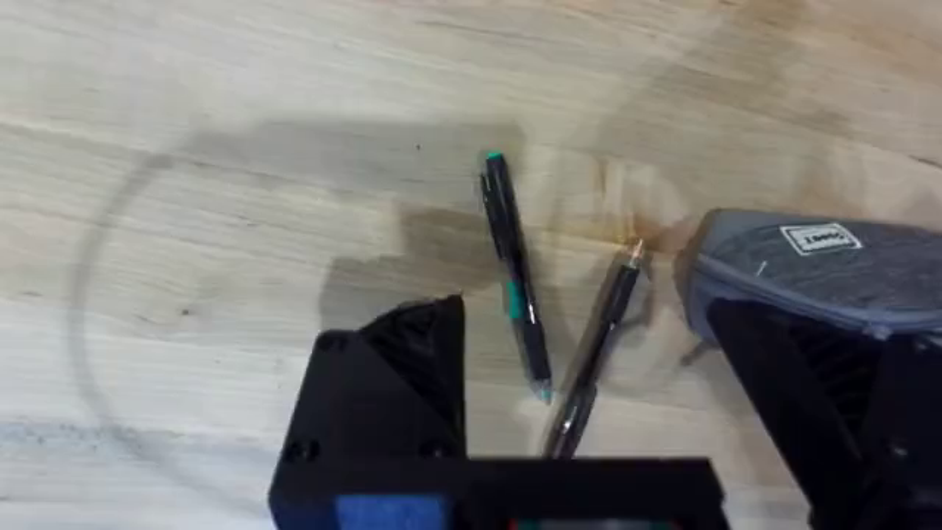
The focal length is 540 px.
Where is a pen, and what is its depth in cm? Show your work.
Pixel: (495, 177)
Edges: (488, 153), (544, 401)
Apparent size = sqrt((544 - 488)**2 + (401 - 153)**2) = 254 px
Actual size ~ 14.5 cm
Depth = focal length * actual size / apparent size = 540 * 14.5 / 254 = 30.8 cm
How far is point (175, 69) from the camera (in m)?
0.25
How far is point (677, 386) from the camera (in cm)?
33.0
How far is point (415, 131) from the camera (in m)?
0.28
